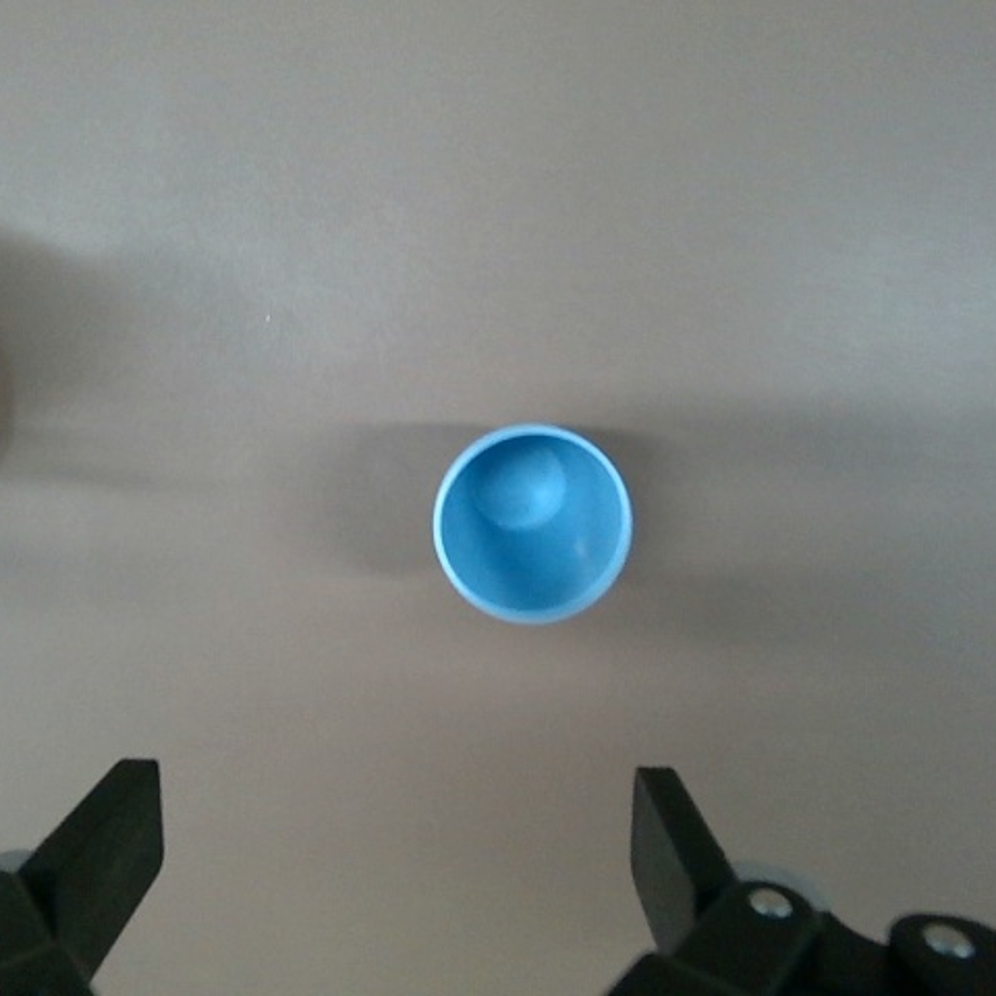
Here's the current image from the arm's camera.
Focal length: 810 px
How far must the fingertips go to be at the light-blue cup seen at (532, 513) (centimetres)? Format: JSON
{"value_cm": 27.0}
